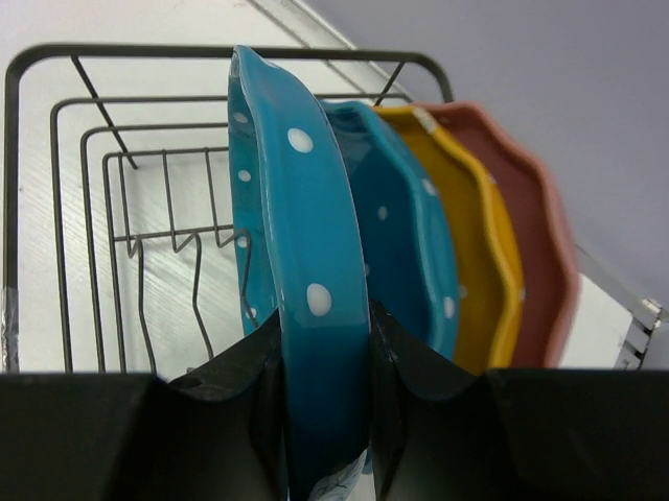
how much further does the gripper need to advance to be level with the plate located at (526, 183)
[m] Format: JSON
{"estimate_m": 0.061}
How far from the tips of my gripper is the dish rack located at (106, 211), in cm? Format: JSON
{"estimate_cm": 23.2}
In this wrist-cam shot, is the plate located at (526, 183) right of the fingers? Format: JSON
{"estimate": true}
